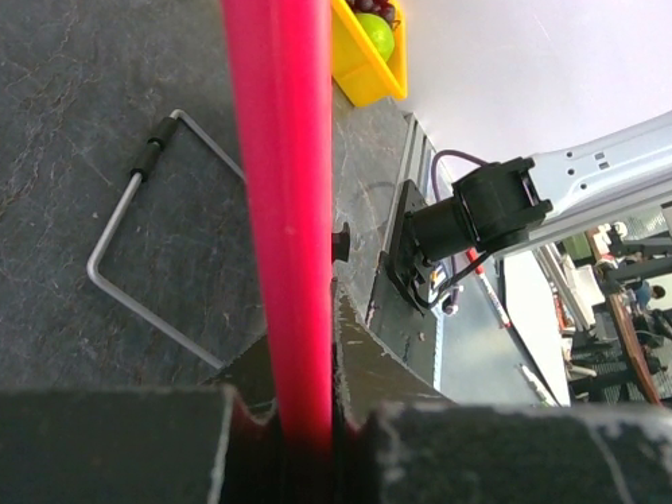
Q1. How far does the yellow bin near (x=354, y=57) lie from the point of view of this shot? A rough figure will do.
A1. 23 in

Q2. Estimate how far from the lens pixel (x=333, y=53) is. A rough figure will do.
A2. 23 in

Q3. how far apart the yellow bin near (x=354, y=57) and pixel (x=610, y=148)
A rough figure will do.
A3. 11 in

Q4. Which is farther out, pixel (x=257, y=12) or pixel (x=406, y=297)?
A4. pixel (x=406, y=297)

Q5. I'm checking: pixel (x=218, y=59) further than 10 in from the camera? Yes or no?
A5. yes

